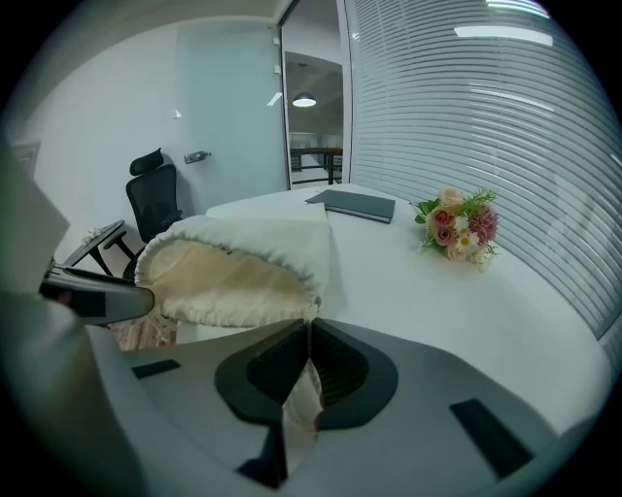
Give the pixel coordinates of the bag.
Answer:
(239, 261)

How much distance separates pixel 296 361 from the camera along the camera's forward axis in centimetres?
8.7

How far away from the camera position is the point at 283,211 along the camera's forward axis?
1.157ft

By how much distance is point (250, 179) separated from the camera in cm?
126.0

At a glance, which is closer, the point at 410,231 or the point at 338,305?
the point at 338,305

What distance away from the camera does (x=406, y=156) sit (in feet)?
1.272

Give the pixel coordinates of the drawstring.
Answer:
[302, 393]

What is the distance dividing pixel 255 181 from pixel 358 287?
145.2 cm

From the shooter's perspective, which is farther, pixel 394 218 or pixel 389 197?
pixel 389 197

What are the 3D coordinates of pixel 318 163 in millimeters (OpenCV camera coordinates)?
(107, -1159, 1855)

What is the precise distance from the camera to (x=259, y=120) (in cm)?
102.0

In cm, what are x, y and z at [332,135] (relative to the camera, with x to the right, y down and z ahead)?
(43.1, -216.5, 240.0)

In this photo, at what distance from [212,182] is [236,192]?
0.796ft

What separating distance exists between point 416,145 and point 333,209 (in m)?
0.360

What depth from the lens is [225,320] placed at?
12.8 centimetres

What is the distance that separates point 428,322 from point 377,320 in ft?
0.183

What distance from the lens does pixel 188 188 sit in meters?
1.029

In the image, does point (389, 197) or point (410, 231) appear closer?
point (410, 231)

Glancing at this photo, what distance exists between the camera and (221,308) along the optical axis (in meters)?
0.134
